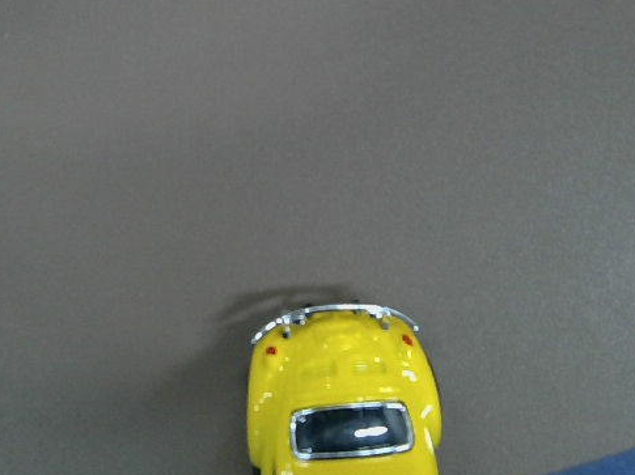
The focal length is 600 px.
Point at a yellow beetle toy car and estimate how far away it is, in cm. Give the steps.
Location: (343, 406)
Edge pixels: (248, 413), (440, 413)
Size in the image = 440 − 248 = 192 px
True size ≈ 4.4 cm
Distance = focal length × true size ÷ size in the image = 600 × 4.4 ÷ 192 = 13.8 cm
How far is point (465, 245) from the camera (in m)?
0.168
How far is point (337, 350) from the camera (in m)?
0.140
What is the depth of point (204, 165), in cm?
16.4
